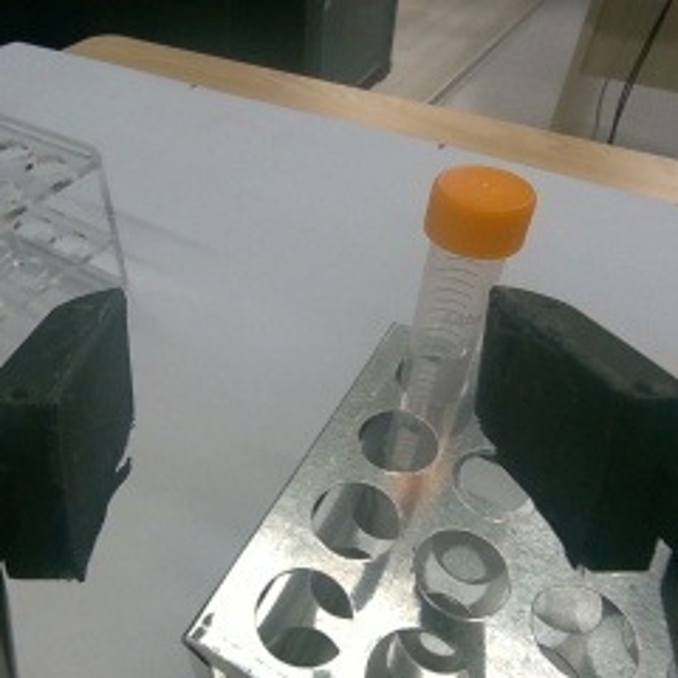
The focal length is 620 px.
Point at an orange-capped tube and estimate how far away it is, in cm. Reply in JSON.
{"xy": [481, 199], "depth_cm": 12.3}
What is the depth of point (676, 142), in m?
1.850
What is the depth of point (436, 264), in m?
0.134
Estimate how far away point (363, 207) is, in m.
0.350
